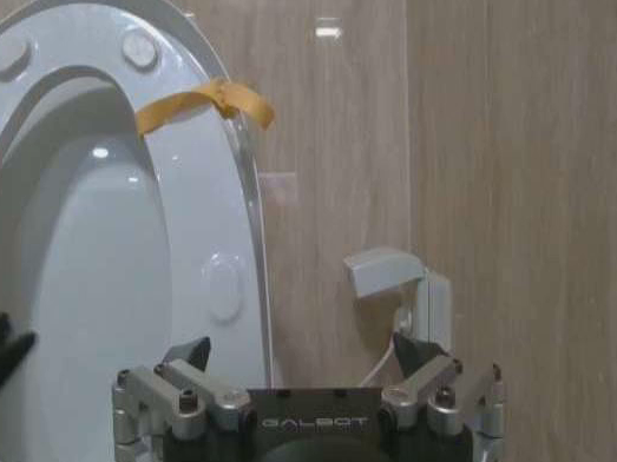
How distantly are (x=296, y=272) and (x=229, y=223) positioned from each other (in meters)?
0.36

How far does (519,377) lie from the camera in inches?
16.74

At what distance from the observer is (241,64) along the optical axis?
0.67 meters

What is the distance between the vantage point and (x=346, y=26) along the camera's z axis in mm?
695

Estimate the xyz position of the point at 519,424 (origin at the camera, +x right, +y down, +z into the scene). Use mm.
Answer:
(232, 161, 428)

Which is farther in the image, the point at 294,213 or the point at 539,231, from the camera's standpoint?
the point at 294,213

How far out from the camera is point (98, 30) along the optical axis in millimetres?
338

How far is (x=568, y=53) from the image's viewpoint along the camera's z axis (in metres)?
0.35

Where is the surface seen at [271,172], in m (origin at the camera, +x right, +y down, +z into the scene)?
(-0.066, -0.077, 0.675)

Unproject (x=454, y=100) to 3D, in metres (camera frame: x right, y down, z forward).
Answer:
(0.204, -0.137, 0.545)

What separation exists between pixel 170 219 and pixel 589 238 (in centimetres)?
35.8

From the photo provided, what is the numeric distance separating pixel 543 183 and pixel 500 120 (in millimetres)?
88

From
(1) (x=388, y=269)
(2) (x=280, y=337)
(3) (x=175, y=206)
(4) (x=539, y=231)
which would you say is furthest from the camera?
(2) (x=280, y=337)

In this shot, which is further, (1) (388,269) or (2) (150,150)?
(1) (388,269)

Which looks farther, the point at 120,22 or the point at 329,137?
the point at 329,137

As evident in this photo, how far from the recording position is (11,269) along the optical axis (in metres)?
0.36

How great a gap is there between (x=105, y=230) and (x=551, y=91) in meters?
0.45

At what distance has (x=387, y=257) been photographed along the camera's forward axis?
56.8 centimetres

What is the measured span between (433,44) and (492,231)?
26.3 centimetres

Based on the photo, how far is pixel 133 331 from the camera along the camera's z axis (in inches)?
14.71

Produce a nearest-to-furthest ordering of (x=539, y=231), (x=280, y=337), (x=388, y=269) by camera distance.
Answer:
(x=539, y=231) → (x=388, y=269) → (x=280, y=337)

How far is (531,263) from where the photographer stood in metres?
0.40
